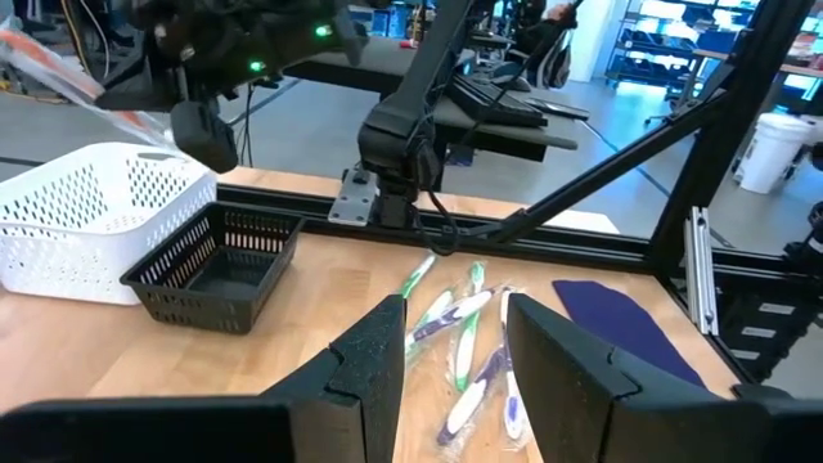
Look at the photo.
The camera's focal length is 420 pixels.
**Which side edge of the frame is the black basket located at (203, 281) farthest from: left or right?**
right

**Is a small leftward camera yaw a good way to centre the black basket located at (203, 281)?**
yes

